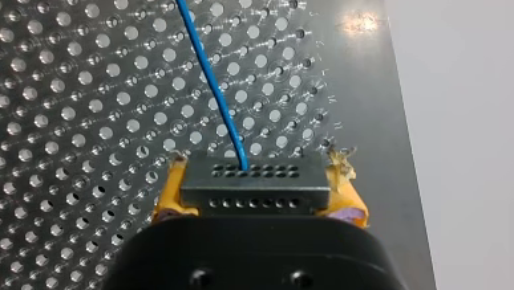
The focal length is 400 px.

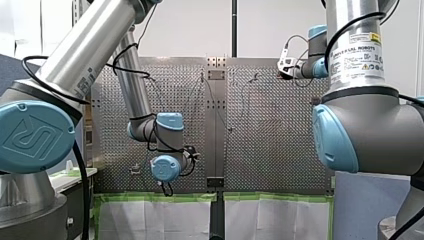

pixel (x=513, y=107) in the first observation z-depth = 30.6 centimetres
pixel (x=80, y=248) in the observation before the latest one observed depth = 30.3 centimetres
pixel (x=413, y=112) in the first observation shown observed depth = 30.2 centimetres
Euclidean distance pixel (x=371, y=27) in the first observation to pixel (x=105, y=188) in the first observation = 22.4 centimetres
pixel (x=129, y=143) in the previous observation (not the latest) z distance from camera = 28.8 centimetres
